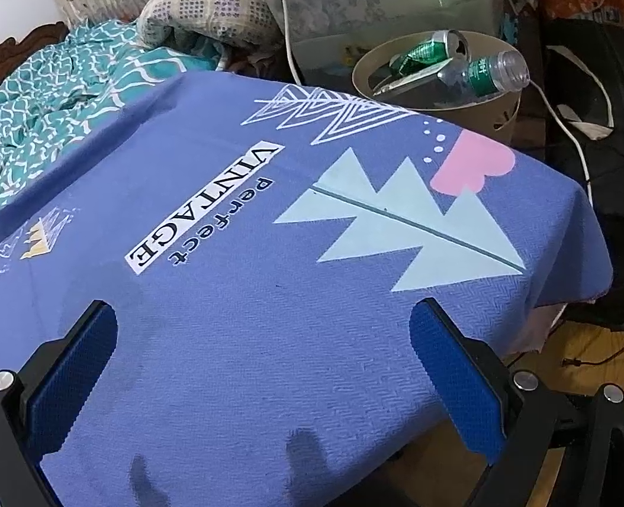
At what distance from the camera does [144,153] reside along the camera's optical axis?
438 millimetres

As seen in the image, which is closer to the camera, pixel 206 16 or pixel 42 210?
pixel 42 210

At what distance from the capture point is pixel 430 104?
35.6 cm

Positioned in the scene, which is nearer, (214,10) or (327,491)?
(327,491)

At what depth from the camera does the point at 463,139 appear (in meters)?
0.25

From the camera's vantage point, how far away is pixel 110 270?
0.29m

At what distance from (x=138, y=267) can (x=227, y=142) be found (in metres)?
0.17

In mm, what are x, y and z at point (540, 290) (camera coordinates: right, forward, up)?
(134, 183, -26)

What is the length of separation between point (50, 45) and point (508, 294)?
8.377 feet

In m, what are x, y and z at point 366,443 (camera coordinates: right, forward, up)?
(0.028, 0.153, -0.089)

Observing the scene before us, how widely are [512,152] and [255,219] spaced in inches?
7.81

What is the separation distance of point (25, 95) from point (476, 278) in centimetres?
219.3

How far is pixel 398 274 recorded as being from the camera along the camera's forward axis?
0.20 meters

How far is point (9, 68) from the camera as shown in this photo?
1.41 metres

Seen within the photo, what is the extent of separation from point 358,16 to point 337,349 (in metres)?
0.54

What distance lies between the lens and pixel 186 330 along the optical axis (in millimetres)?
222

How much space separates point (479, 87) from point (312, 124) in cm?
17.5

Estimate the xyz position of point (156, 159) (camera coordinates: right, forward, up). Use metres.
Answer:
(-0.190, 0.410, 0.114)

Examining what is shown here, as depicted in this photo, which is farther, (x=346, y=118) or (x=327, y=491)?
(x=346, y=118)

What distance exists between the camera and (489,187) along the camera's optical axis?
21.7 centimetres

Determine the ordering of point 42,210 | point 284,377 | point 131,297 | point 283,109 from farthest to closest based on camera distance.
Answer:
1. point 42,210
2. point 283,109
3. point 131,297
4. point 284,377

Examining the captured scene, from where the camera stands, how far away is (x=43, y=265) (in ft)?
1.11

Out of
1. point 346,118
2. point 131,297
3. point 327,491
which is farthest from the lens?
point 346,118
